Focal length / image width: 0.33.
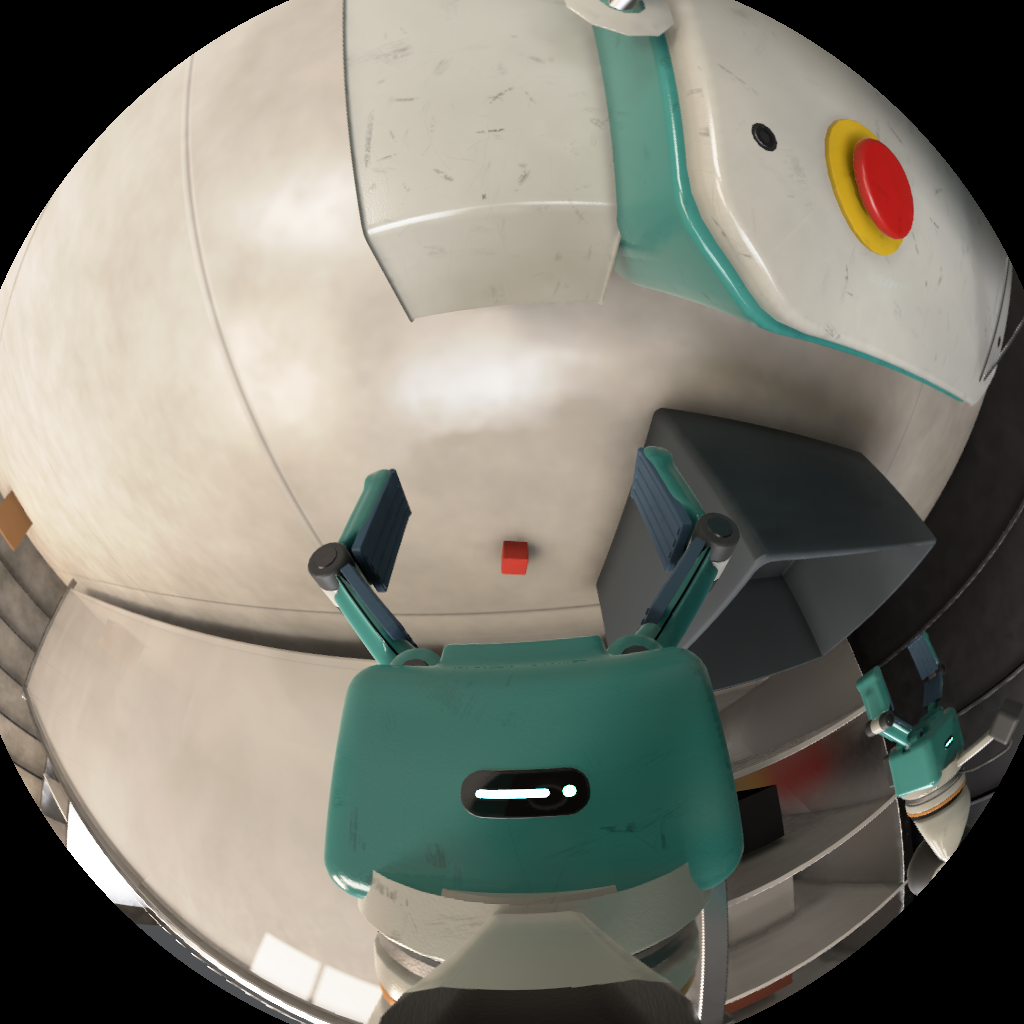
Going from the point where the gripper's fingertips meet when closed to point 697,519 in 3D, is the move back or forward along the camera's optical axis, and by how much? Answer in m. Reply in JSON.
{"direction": "back", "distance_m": 0.040}

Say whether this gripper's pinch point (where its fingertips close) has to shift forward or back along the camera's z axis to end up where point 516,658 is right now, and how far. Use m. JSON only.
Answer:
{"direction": "back", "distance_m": 0.076}

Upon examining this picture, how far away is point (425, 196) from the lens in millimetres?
85

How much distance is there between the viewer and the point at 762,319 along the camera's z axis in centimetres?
7.1

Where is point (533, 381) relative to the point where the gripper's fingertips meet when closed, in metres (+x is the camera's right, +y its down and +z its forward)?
(0.017, -0.107, 0.158)

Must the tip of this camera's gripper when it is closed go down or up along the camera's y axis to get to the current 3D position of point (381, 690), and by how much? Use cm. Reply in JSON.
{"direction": "down", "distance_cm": 4.5}

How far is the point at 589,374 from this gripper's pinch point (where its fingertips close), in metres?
0.202

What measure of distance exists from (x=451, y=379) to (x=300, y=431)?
0.184 metres

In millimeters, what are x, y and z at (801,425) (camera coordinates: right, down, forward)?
(370, -111, 308)

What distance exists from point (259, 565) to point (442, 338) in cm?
51.0

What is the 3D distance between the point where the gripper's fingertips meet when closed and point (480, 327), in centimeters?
19.2

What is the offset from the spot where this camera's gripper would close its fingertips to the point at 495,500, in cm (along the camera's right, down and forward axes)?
(-2.1, 0.0, 25.3)

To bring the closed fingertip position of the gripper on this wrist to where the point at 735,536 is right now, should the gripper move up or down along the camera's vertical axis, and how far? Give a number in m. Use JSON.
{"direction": "down", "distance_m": 0.021}

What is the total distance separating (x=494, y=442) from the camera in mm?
337

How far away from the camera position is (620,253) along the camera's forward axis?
12.1 centimetres

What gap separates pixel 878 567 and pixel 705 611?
41.6 centimetres

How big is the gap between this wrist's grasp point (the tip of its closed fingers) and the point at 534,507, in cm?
26.2

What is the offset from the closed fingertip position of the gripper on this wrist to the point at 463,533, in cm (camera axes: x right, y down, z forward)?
(-6.4, 4.1, 28.9)

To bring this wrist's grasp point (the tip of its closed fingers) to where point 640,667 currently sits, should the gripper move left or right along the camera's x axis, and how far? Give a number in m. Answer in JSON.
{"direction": "right", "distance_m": 0.020}

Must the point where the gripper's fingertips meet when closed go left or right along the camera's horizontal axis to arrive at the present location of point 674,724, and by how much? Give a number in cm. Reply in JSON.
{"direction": "right", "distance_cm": 2.4}
